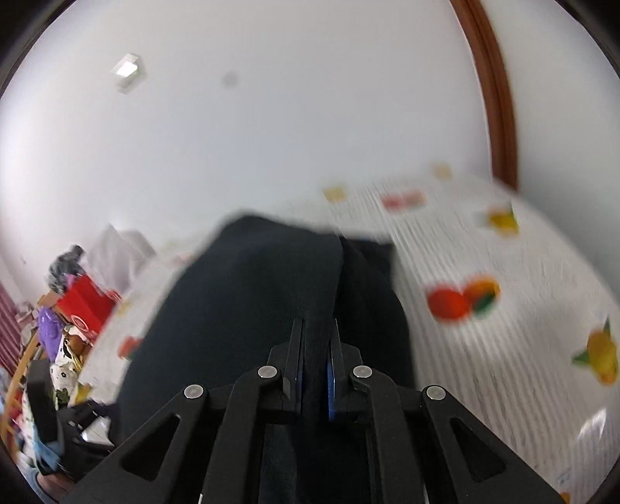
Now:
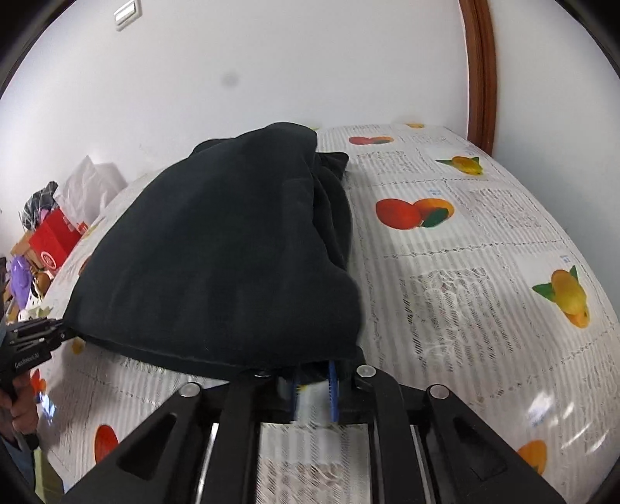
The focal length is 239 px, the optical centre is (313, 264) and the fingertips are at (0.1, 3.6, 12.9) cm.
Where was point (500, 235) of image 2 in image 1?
[542, 308]
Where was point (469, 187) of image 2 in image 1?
[509, 253]
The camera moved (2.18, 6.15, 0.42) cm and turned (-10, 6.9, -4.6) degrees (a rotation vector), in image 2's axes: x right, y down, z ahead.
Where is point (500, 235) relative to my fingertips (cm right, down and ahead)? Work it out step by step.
Same point in image 1: (542, 308)
Lens distortion: too large to triangulate
Estimated depth ≈ 18.2 cm
Right of the camera ≈ 18.5 cm
Down from the camera ≈ -2.9 cm
From the fingertips = (right, down, depth) - fingertips = (18.5, -2.9, 18.2) - (0.1, 3.6, 12.9) = (18.4, -6.5, 5.3) cm
Between the fingers? no
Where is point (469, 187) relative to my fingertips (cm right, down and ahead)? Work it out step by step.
Same point in image 1: (509, 253)
Lens distortion: too large to triangulate
Estimated depth ≈ 24.4 cm
Right of the camera ≈ 19.6 cm
Down from the camera ≈ -9.6 cm
From the fingertips = (right, down, depth) - fingertips = (19.6, -9.6, 24.4) - (0.1, 3.6, 12.9) = (19.5, -13.2, 11.5) cm
Between the fingers? no
